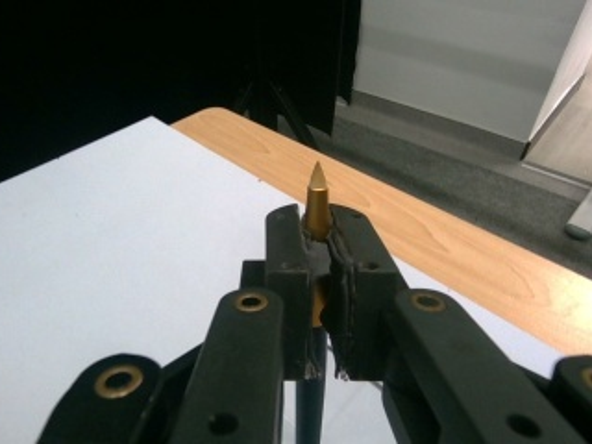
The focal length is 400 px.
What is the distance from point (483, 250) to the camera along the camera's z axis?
1.160 ft

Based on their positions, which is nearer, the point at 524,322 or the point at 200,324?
the point at 200,324

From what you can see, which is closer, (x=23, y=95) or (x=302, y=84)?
(x=23, y=95)

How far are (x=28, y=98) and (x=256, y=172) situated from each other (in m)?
0.698

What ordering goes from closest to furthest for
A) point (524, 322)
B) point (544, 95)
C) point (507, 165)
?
point (524, 322), point (544, 95), point (507, 165)

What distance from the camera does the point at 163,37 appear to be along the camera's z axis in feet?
3.465

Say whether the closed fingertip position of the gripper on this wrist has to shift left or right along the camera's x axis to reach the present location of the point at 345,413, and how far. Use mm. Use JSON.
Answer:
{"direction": "right", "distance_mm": 25}

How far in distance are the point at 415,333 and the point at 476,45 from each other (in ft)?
5.280

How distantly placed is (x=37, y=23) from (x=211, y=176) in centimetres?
70.2

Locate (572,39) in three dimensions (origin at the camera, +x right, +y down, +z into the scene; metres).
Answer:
(0.841, -0.556, 1.266)

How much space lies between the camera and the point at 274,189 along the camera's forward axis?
0.385 meters

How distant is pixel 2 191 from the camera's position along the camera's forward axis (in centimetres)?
38.5

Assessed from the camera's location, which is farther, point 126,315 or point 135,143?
point 135,143

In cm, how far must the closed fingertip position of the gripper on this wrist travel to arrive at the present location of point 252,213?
25.1

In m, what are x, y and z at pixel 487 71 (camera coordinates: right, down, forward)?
(0.666, -0.526, 1.433)

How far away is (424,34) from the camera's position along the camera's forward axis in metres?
1.517

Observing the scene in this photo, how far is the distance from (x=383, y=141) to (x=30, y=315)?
1.531 meters

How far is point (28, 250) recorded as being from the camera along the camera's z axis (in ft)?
1.068

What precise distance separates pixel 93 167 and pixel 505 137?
4.832ft

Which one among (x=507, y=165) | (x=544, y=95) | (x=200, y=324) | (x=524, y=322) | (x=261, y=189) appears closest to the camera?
(x=200, y=324)

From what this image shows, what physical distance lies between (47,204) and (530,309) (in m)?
0.425

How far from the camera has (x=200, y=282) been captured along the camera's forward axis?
0.302 m

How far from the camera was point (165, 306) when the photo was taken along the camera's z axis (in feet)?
0.934

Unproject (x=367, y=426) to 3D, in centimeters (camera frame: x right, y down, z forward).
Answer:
(3.9, 11.4, 22.5)

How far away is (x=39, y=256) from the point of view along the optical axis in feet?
1.053

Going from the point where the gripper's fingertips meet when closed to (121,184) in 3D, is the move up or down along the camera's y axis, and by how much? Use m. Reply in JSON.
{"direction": "up", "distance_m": 0.047}

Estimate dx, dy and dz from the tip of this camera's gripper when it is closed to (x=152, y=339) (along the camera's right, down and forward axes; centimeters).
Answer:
(-10.0, 7.1, 15.3)
